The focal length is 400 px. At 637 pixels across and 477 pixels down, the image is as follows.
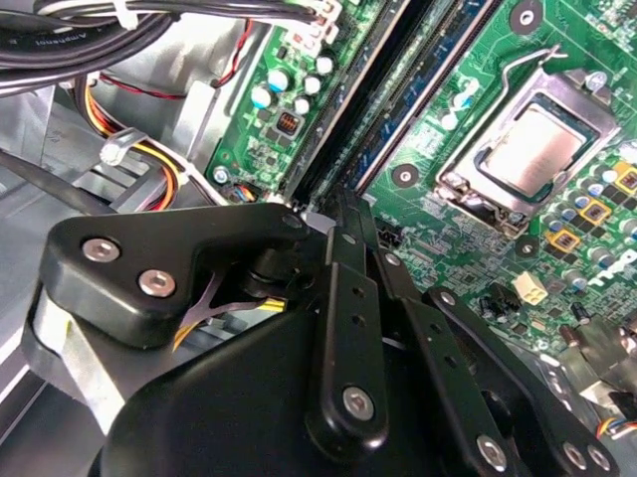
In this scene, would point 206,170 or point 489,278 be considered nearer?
point 206,170

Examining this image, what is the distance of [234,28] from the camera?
6.45 inches

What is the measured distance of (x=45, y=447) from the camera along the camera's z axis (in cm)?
16.1

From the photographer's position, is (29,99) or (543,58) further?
(543,58)

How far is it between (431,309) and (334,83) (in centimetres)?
9.4

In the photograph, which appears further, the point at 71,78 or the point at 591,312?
the point at 591,312

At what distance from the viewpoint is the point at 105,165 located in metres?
0.190

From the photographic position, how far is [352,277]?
0.327 feet

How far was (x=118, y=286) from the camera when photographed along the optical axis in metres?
0.070

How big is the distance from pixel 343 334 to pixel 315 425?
2.0 cm

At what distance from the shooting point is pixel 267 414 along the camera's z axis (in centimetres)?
6.3

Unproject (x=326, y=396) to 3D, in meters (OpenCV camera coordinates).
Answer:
(0.002, 0.026, 0.064)

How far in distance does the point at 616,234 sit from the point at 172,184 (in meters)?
0.209

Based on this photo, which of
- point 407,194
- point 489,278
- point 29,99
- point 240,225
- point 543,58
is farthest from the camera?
point 489,278

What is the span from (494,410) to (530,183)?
0.112 m

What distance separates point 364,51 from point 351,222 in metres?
0.062

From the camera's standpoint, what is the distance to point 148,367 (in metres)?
0.071

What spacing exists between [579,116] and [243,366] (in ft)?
0.536

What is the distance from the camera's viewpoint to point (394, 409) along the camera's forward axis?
76 mm

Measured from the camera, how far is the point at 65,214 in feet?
0.406

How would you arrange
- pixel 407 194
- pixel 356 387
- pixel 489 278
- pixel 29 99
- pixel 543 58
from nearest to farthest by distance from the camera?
pixel 356 387
pixel 29 99
pixel 543 58
pixel 407 194
pixel 489 278

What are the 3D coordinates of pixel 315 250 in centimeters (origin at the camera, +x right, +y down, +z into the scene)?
(-0.1, 0.5, 12.2)

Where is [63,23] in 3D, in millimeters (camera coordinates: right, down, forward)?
(-67, -56, 103)
